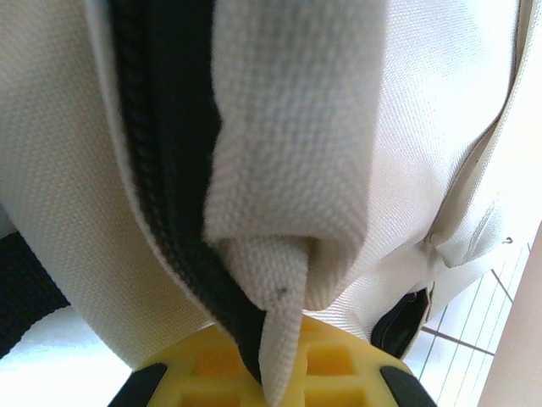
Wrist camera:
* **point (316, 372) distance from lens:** 2.8 inches
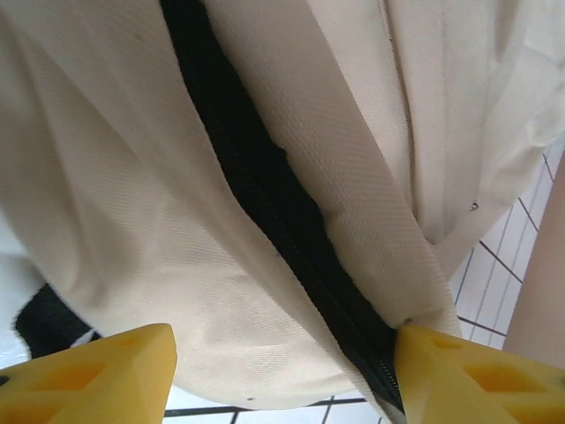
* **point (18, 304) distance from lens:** 5.0 inches
